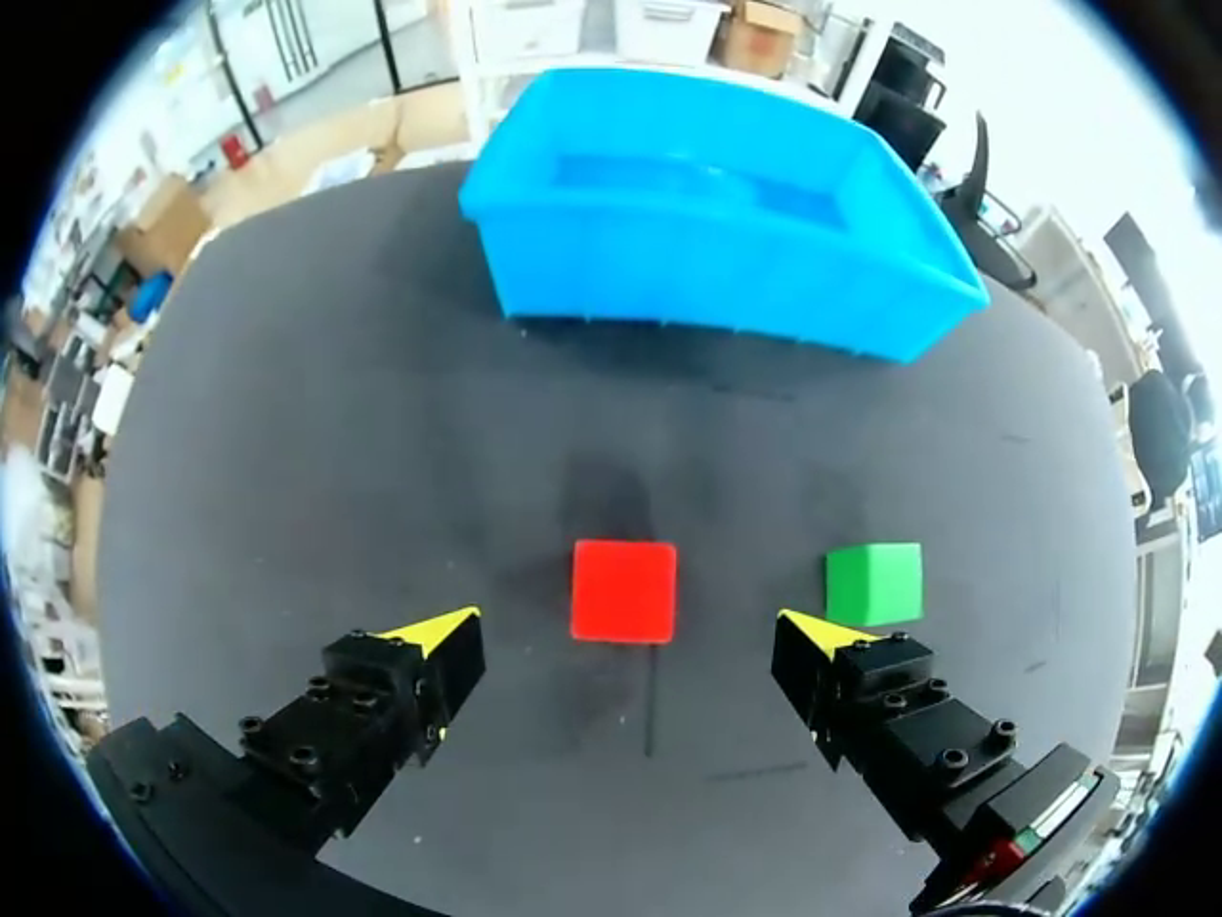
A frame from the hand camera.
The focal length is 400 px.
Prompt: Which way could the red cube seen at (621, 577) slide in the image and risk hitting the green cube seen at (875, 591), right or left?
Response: right

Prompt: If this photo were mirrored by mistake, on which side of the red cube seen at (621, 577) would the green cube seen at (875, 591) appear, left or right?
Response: left

